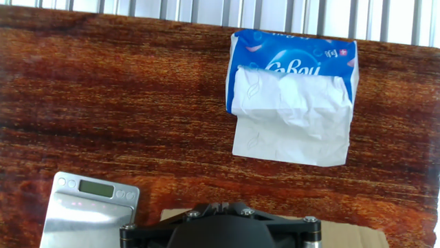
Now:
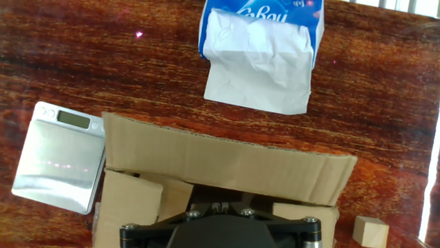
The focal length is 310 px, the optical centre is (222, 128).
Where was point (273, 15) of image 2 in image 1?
[305, 69]
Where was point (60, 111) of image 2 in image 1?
[81, 181]
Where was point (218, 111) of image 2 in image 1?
[248, 167]
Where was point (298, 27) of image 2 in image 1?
[332, 78]
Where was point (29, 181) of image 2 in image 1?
out of view
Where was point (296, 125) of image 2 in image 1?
[334, 176]
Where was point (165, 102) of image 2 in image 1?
[191, 162]
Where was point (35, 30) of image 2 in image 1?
[49, 95]
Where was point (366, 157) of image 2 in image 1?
[410, 206]
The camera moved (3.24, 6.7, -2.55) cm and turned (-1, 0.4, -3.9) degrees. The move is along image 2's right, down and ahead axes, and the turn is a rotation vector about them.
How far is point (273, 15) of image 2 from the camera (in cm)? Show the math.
In image 1: (305, 69)
Lens distortion: small
With the camera's turn undone = (305, 69) rotated by (1, -0.4, 3.9) degrees = (307, 69)
Shift in y = 69 − 15 = 54 px
Pixels from centre = 69 − 128 = -59 px
Depth = (focal length × move down − pixels from centre × move ahead) ÷ shift = (310 × 6.7 − (-59) × (-2.55)) ÷ 54 = (2077 − 150.45) ÷ 54 = 1926.55 ÷ 54 = 35.7 cm
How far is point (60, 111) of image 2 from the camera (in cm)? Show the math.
In image 1: (81, 181)
Lens distortion: small
With the camera's turn undone = (81, 181) rotated by (1, -0.4, 3.9) degrees = (76, 166)
Shift in y = 166 − 111 = 55 px
Pixels from centre = 166 − 128 = 38 px
Depth = (focal length × move down − pixels from centre × move ahead) ÷ shift = (310 × 6.7 − 38 × (-2.55)) ÷ 55 = (2077 − (-96.9)) ÷ 55 = 2173.9 ÷ 55 = 39.5 cm
